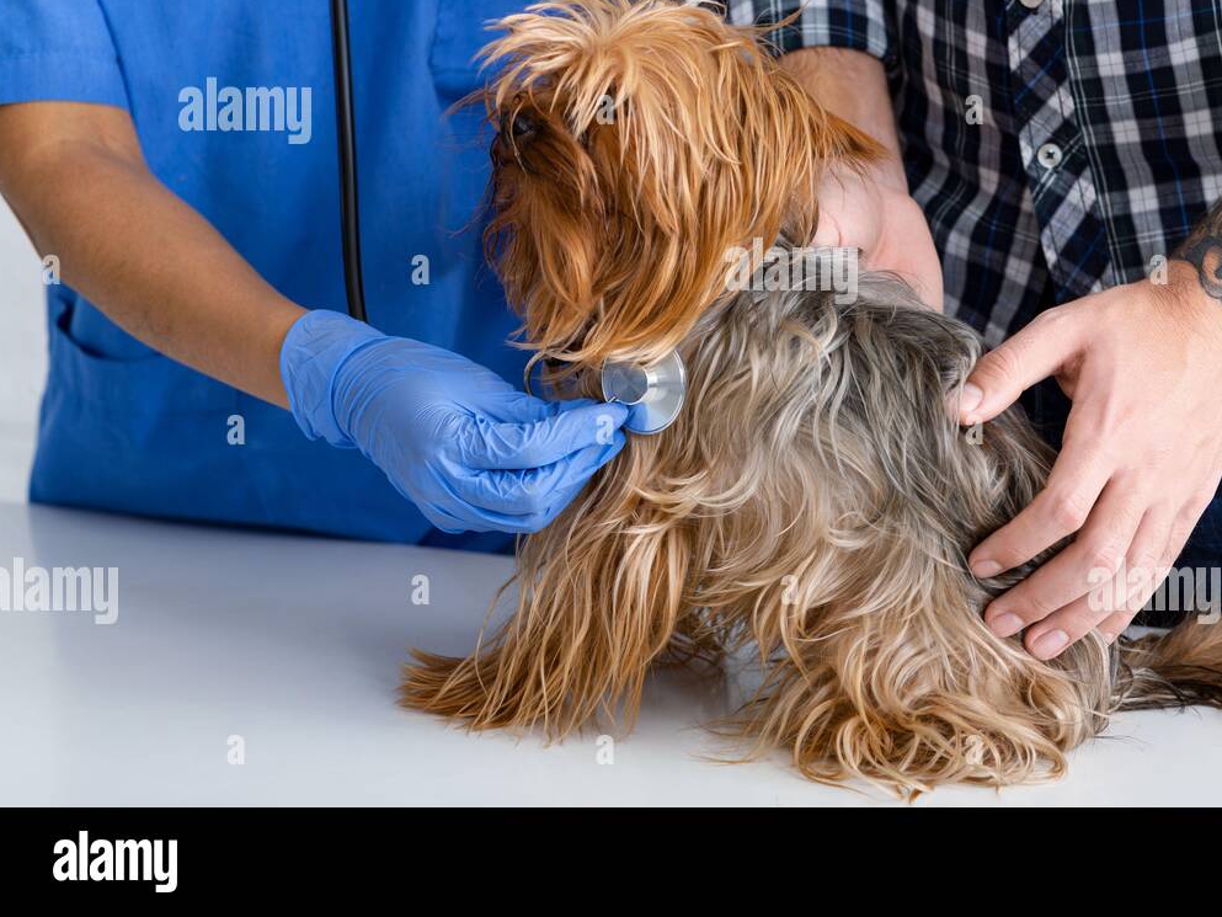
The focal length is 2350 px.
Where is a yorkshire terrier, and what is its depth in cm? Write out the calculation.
Location: (779, 438)
Edges: (491, 47), (1026, 774)
Apparent size = sqrt((1026 - 491)**2 + (774 - 47)**2) = 903 px
Actual size ~ 41.0 cm
Depth = focal length * actual size / apparent size = 2350 * 41.0 / 903 = 106.7 cm
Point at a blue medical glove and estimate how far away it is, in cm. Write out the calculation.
Location: (444, 426)
Edges: (281, 358), (585, 480)
Apparent size = sqrt((585 - 281)**2 + (480 - 358)**2) = 328 px
Actual size ~ 15.0 cm
Depth = focal length * actual size / apparent size = 2350 * 15.0 / 328 = 107.5 cm
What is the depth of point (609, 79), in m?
1.010
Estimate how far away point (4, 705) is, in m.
1.094
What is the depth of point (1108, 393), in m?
1.047
